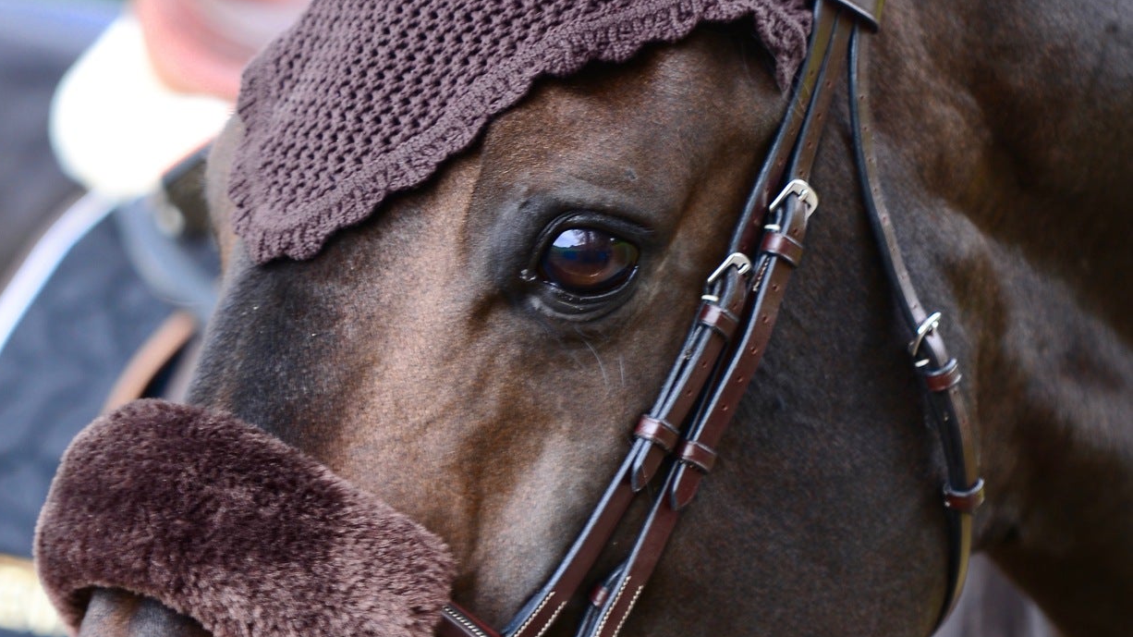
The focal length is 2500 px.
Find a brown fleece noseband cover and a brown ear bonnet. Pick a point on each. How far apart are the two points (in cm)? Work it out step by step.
Brown fleece noseband cover: at (244, 549), depth ≈ 100.5 cm
Brown ear bonnet: at (464, 19), depth ≈ 106.2 cm
Offset in the image plane ≈ 23.7 cm
Depth offset = 106.2 - 100.5 = 5.7 cm
Total distance = √(offset in the image plane² + depth offset²) = √(23.7² + 5.7²) = 24.4 cm
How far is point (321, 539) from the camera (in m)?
1.01
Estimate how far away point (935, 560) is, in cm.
116.1
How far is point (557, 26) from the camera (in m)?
1.05
